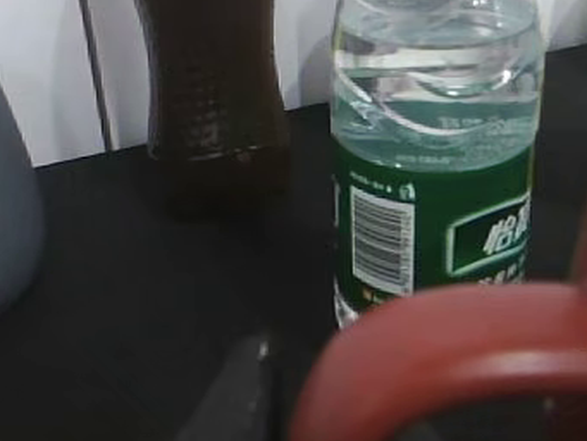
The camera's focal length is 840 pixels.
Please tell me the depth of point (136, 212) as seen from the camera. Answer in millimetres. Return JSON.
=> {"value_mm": 362}
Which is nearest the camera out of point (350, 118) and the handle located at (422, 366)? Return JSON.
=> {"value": "handle located at (422, 366)"}
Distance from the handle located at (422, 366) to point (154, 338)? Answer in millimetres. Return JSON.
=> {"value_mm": 220}
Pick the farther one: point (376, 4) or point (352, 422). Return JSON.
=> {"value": "point (376, 4)"}
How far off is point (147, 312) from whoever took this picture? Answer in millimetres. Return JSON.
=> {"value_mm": 298}
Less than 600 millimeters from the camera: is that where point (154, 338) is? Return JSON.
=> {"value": true}
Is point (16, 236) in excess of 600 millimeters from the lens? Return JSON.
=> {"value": false}
